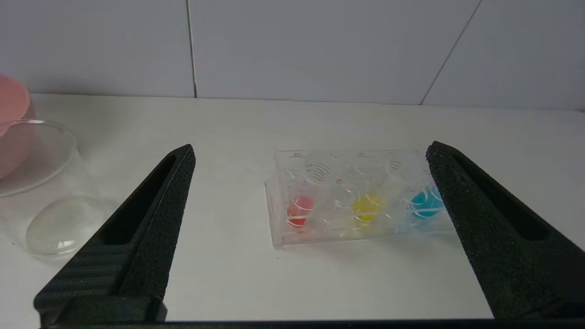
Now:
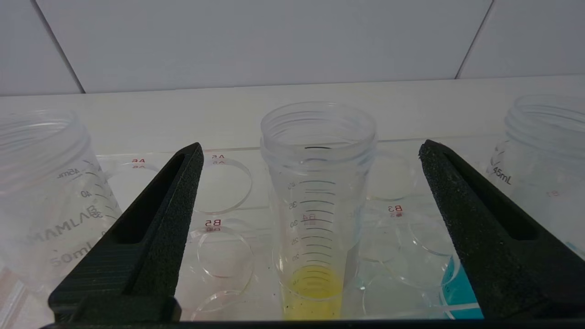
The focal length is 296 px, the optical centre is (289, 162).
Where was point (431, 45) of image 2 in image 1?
[376, 85]
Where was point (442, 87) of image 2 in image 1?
[382, 108]
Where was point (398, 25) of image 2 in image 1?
[359, 75]
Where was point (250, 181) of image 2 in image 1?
[288, 158]
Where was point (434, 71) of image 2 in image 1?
[378, 99]
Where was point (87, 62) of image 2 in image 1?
[177, 87]
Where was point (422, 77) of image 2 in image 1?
[371, 102]
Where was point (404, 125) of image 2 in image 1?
[362, 130]
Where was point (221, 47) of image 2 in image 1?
[261, 82]
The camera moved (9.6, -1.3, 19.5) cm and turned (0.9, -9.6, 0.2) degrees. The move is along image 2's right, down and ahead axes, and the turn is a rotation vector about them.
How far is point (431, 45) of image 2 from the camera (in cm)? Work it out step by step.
Same point in image 1: (376, 85)
Lens distortion: small
Without the rotation = (376, 85) rotated by (-0.9, 9.6, -0.2) degrees = (432, 85)
Disparity in y = 85 - 45 = 40 px
Pixels from centre = 85 - 162 = -77 px
Depth = (focal length * move down - pixels from centre * move ahead) / disparity = (296 * (-1.3) - (-77) * 19.5) / 40 = (-384.8 - (-1501.5)) / 40 = 1116.7 / 40 = 27.9 cm
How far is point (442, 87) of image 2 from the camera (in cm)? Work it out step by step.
Same point in image 1: (382, 108)
Lens distortion: small
Without the rotation = (382, 108) rotated by (-0.9, 9.6, -0.2) degrees = (440, 109)
Disparity in y = 109 - 87 = 22 px
Pixels from centre = 109 - 162 = -53 px
Depth = (focal length * move down - pixels from centre * move ahead) / disparity = (296 * (-1.3) - (-53) * 19.5) / 22 = (-384.8 - (-1033.5)) / 22 = 648.7 / 22 = 29.5 cm
